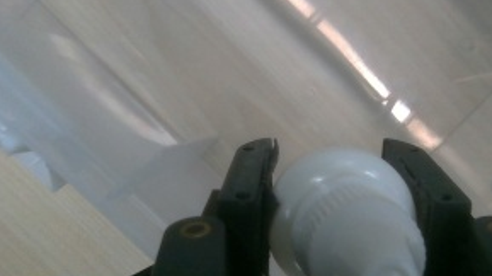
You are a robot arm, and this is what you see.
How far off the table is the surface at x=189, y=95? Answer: Its height is 0 in.
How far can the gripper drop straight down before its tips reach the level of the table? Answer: The drop is 4 in.
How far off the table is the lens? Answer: The camera is at 8 in.
